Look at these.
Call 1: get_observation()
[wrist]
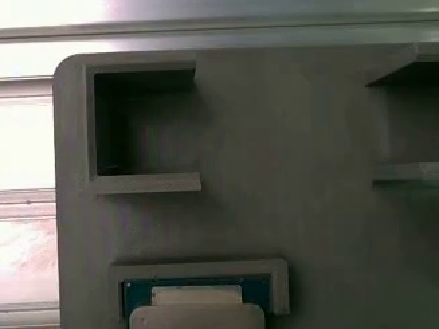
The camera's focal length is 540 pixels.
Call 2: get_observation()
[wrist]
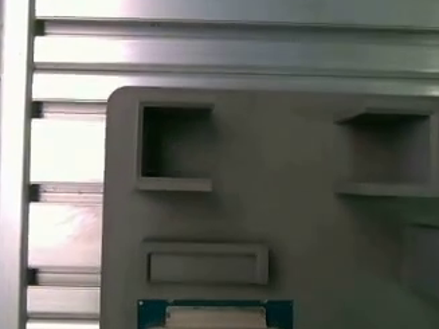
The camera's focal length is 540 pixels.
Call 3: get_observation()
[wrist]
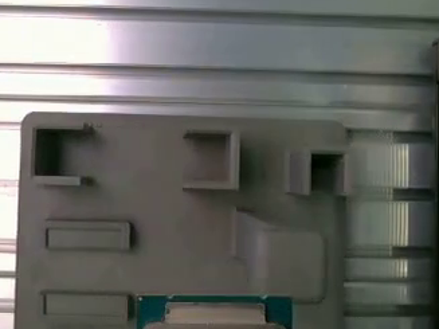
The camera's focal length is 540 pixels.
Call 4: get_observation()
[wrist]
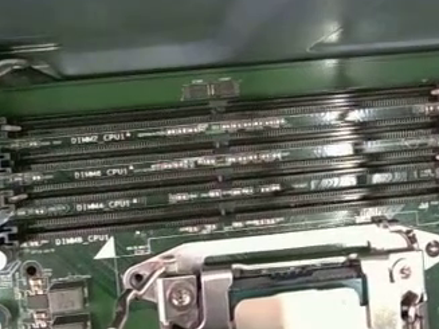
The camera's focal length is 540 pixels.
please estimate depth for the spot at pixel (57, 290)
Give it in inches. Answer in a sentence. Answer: It's roughly 6.1in from the lens.
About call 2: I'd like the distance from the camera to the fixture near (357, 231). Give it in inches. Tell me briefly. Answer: 10.1in or so.
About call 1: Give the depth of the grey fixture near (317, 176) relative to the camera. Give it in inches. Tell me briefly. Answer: Depth: 7.4in.
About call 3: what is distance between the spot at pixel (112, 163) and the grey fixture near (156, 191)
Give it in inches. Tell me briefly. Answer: roughly 1.4in
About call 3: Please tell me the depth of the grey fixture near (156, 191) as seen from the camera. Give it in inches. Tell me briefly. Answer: Around 13.9in.
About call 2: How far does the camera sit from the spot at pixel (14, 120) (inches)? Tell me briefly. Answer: Approximately 9.8in.
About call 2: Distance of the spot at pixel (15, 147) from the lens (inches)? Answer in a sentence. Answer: I'd estimate 9.8in.
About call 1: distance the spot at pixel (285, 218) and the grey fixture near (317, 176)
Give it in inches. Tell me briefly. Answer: Roughly 0.7in.
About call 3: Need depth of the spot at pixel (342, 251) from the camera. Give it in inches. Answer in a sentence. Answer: The depth is 14.5in.
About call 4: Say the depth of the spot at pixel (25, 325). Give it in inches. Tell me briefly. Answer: Depth: 6.3in.
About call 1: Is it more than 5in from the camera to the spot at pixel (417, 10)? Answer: yes
